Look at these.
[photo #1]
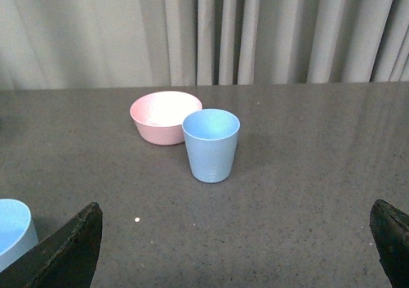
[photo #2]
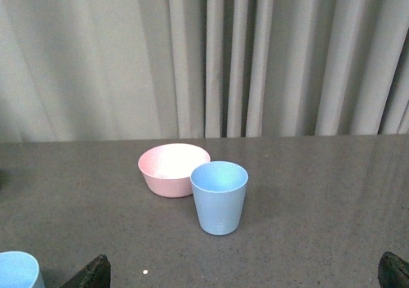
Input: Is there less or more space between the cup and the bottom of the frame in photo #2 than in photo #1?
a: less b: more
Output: a: less
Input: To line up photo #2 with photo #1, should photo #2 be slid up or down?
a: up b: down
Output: a: up
